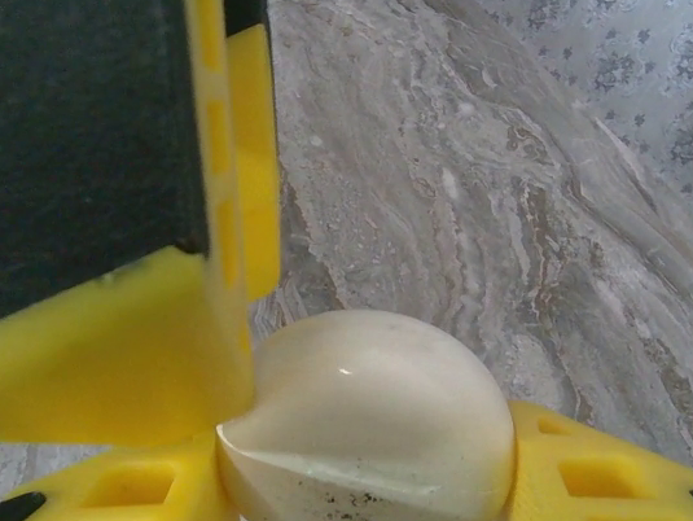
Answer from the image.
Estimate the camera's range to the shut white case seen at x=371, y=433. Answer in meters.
0.072 meters
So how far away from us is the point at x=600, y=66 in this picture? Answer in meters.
0.543 meters
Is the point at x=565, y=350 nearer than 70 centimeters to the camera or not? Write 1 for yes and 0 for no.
1
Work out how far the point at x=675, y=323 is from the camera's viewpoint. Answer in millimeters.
397 millimeters
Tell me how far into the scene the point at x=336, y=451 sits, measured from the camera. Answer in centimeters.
7.1 centimeters
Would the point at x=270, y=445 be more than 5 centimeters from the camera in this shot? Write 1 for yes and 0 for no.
1
